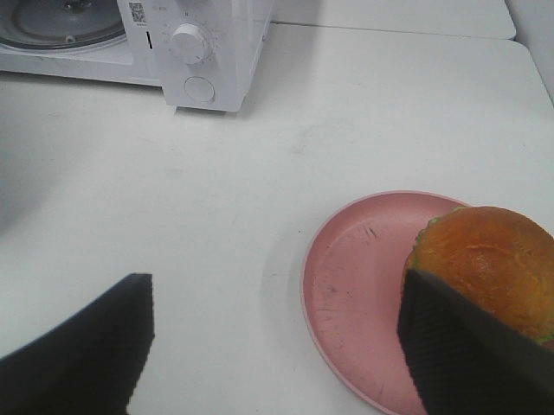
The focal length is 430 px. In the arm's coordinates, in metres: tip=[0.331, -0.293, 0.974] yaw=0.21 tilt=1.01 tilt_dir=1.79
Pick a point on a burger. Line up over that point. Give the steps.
Burger: at (484, 264)
Where the gripper would land: below the image
Offset right in the image ~ 0.136 m
Offset up in the image ~ 0.083 m
Image right, in the arm's axes = (cos(yaw), sin(yaw)) = (cos(0.21), sin(0.21)) = (0.978, 0.208)
Image up, in the arm's axes = (-sin(yaw), cos(yaw)) = (-0.208, 0.978)
Move = offset right * image right + offset up * image up = 0.136 * (0.978, 0.208) + 0.083 * (-0.208, 0.978) = (0.116, 0.109) m
New position = tip + move = (0.331, -0.293) + (0.116, 0.109) = (0.447, -0.184) m
Length of the move = sqrt(0.116**2 + 0.109**2) = 0.159 m
Already lined up (within 0.02 m)? 0.159 >= 0.02, so no
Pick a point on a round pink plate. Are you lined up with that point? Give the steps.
Round pink plate: at (355, 284)
Where the gripper would land: below the image
Offset right in the image ~ 0.073 m
Offset up in the image ~ 0.116 m
Image right, in the arm's axes = (cos(yaw), sin(yaw)) = (cos(0.21), sin(0.21)) = (0.978, 0.208)
Image up, in the arm's axes = (-sin(yaw), cos(yaw)) = (-0.208, 0.978)
Move = offset right * image right + offset up * image up = 0.073 * (0.978, 0.208) + 0.116 * (-0.208, 0.978) = (0.047, 0.129) m
New position = tip + move = (0.331, -0.293) + (0.047, 0.129) = (0.378, -0.164) m
Length of the move = sqrt(0.047**2 + 0.129**2) = 0.137 m
Lined up (within 0.02 m)? 0.137 >= 0.02, so no
